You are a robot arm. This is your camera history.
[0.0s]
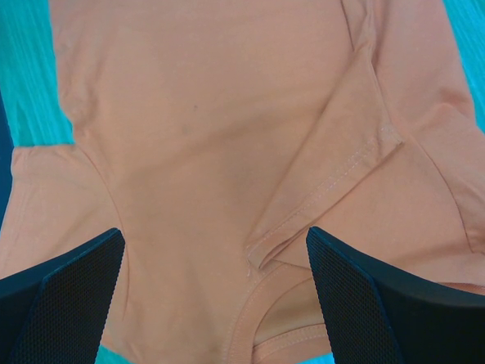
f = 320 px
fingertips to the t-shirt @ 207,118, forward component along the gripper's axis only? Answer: 153 mm forward.
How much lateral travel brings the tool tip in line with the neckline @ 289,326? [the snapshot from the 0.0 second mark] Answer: 57 mm to the right, roughly.
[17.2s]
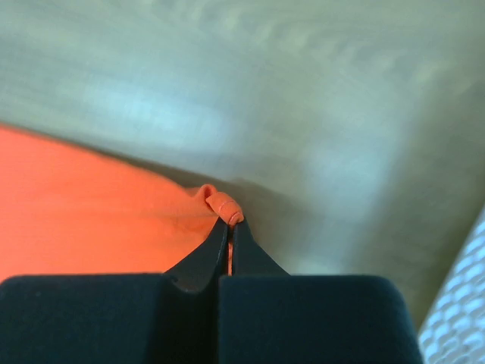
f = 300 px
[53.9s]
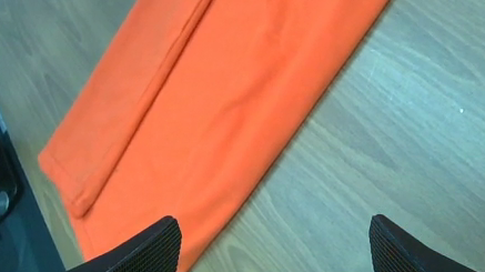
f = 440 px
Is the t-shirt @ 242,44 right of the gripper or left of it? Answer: Left.
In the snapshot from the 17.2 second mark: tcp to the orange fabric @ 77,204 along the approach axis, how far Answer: 32 mm forward.
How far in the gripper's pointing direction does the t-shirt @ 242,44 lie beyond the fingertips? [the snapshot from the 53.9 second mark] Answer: 230 mm from the fingertips.
